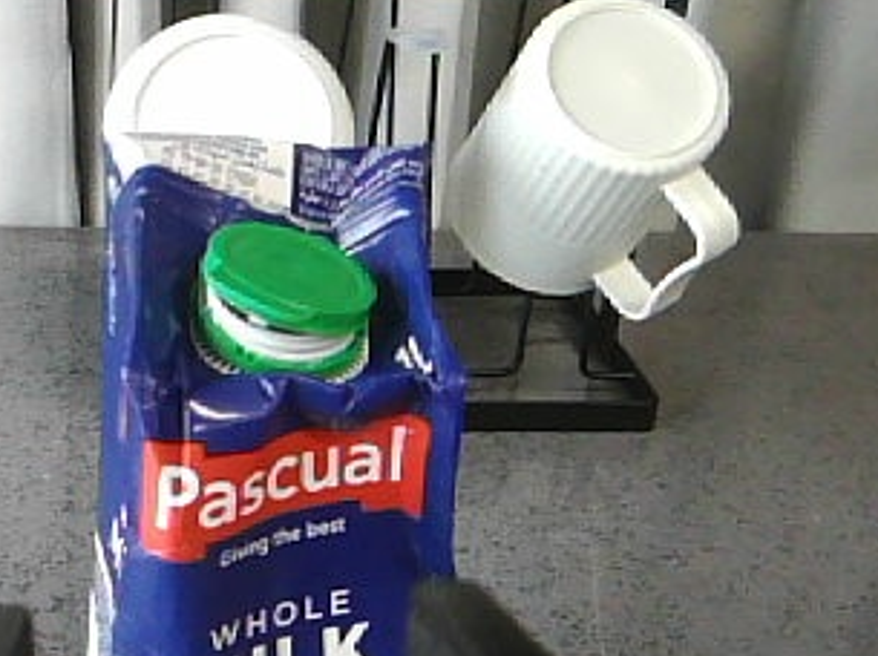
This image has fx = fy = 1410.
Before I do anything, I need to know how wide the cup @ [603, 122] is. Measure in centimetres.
10 cm
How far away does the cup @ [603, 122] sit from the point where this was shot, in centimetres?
49 cm
